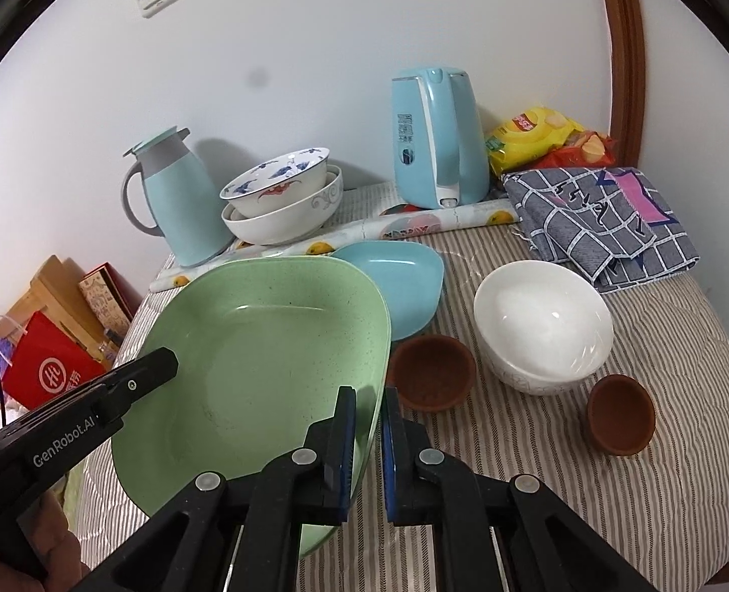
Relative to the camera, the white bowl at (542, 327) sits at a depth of 24.7 centimetres.
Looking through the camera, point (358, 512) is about 19.4 centimetres away.
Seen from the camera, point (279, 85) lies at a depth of 42.2 centimetres.
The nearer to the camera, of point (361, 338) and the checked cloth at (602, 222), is point (361, 338).
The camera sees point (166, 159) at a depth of 38.0 centimetres.
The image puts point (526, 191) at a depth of 32.4 centimetres.
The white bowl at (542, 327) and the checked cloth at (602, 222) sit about 19.6 centimetres from each other.
